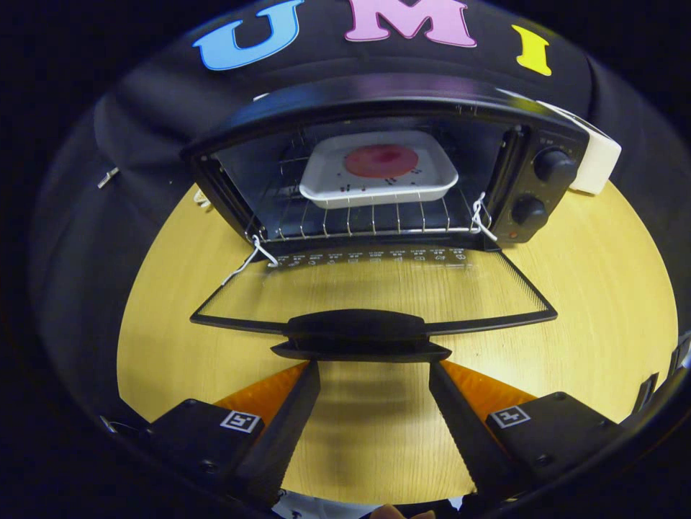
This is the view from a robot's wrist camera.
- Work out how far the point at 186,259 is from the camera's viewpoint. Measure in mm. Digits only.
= 348
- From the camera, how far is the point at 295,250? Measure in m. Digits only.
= 0.278
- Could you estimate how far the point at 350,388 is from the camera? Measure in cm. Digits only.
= 18.4
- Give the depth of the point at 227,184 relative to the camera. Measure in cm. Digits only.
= 20.5
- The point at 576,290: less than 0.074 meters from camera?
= no
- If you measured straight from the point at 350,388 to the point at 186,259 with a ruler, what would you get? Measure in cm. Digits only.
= 35.5
